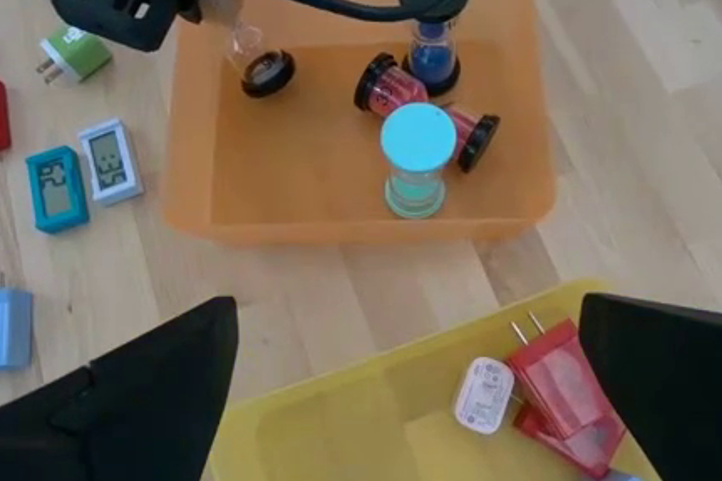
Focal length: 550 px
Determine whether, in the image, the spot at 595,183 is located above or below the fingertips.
In the image, the spot at 595,183 is above the fingertips.

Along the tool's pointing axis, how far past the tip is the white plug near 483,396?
6.8 inches along the approach axis.

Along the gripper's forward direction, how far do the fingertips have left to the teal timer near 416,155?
8.5 inches forward.

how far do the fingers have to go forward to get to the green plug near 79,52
14.2 inches ahead.

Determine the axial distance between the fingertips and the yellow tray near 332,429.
7.9 inches in the pointing direction.

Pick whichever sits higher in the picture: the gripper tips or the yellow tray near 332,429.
The gripper tips are higher in the picture.

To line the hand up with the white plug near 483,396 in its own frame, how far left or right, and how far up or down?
The sideways and vertical offset from the gripper's axis to the white plug near 483,396 is 2.4 inches right and 6.0 inches down.

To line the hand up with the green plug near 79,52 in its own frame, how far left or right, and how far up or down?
Move the gripper 9.4 inches left and 1.4 inches up.

